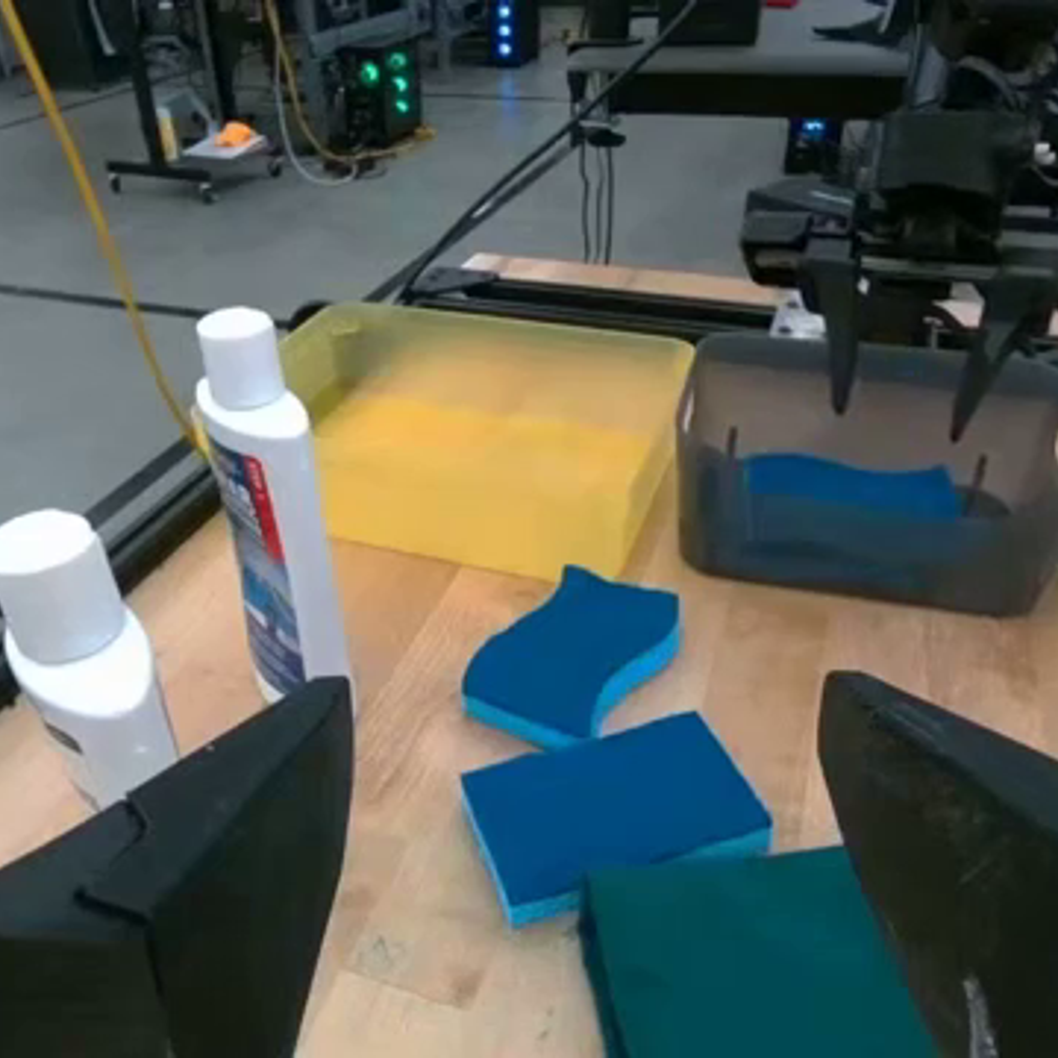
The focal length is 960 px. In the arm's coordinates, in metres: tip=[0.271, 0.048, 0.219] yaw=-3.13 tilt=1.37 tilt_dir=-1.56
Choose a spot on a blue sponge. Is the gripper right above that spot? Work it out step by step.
Blue sponge: at (559, 665)
Going straight down, the gripper lands: below the picture
Gap right in the picture ≈ 0.017 m
Gap up in the picture ≈ 0.249 m
Picture right, in the arm's axes = (cos(yaw), sin(yaw)) = (cos(-3.13), sin(-3.13)) = (-1.000, -0.012)
Picture up, in the arm's axes = (-sin(yaw), cos(yaw)) = (0.012, -1.000)
Move = gap right × picture right + gap up × picture up = 0.017 × (-1.000, -0.012) + 0.249 × (0.012, -1.000) = (-0.014, -0.249) m
Target = tip + move = (0.271, 0.048) + (-0.014, -0.249) = (0.257, -0.201) m
Length of the move = √((-0.014)² + (-0.249)²) = 0.249 m
Lined up (within 0.02 m)? 0.249 ≥ 0.02, so no
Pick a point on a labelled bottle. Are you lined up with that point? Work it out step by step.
Labelled bottle: at (254, 412)
Going straight down, the gripper lands: below the picture
Gap right in the picture ≈ -0.096 m
Gap up in the picture ≈ 0.227 m
Picture right, in the arm's axes = (cos(yaw), sin(yaw)) = (cos(-3.13), sin(-3.13)) = (-1.000, -0.012)
Picture up, in the arm's axes = (-sin(yaw), cos(yaw)) = (0.012, -1.000)
Move = gap right × picture right + gap up × picture up = -0.096 × (-1.000, -0.012) + 0.227 × (0.012, -1.000) = (0.099, -0.226) m
Target = tip + move = (0.271, 0.048) + (0.099, -0.226) = (0.370, -0.178) m
Length of the move = √(0.099² + (-0.226)²) = 0.247 m
Lined up (within 0.02 m)? 0.247 ≥ 0.02, so no
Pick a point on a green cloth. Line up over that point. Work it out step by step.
Green cloth: at (736, 953)
Going straight down, the gripper lands: below the picture
Gap right in the picture ≈ 0.064 m
Gap up in the picture ≈ 0.104 m
Picture right, in the arm's axes = (cos(yaw), sin(yaw)) = (cos(-3.13), sin(-3.13)) = (-1.000, -0.012)
Picture up, in the arm's axes = (-sin(yaw), cos(yaw)) = (0.012, -1.000)
Move = gap right × picture right + gap up × picture up = 0.064 × (-1.000, -0.012) + 0.104 × (0.012, -1.000) = (-0.063, -0.105) m
Target = tip + move = (0.271, 0.048) + (-0.063, -0.105) = (0.208, -0.057) m
Length of the move = √((-0.063)² + (-0.105)²) = 0.122 m
Already lined up (within 0.02 m)? 0.122 ≥ 0.02, so no
